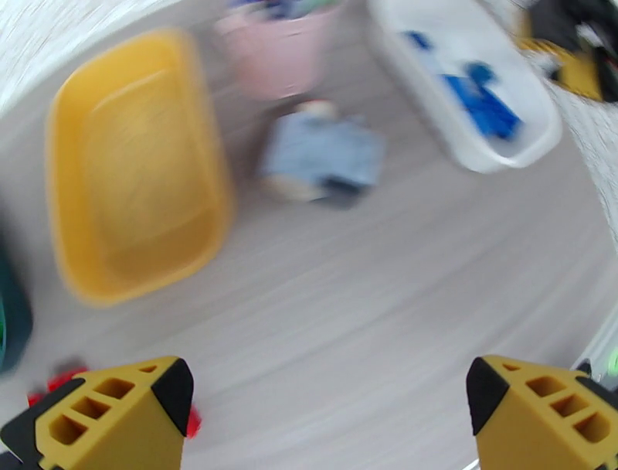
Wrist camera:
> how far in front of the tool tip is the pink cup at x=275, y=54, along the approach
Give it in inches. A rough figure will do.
9
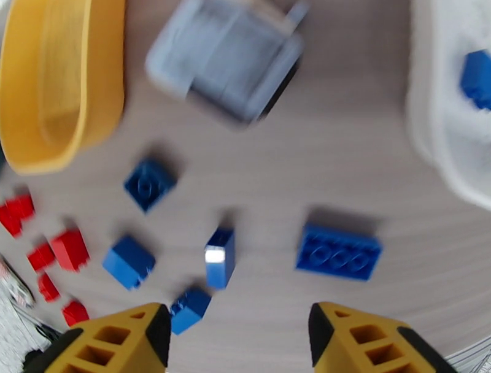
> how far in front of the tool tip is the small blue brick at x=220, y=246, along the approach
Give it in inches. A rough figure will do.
3
